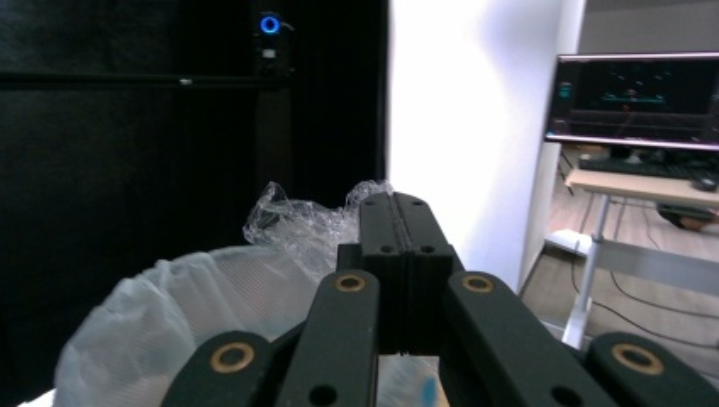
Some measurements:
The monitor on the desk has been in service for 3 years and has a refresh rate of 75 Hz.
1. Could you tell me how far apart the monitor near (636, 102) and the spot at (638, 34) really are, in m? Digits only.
1.56
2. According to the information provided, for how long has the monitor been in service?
3 years
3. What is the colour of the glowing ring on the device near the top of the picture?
The glowing ring is blue.
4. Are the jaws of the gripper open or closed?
Closed together
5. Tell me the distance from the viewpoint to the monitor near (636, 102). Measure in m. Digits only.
1.39
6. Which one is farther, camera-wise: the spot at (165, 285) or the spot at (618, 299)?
spot at (618, 299)
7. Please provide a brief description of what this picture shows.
A dark robotic gripper is positioned in front of a container lined with a translucent white bag, with crumpled clear plastic near its jaws and a desk holding a screen in the background.
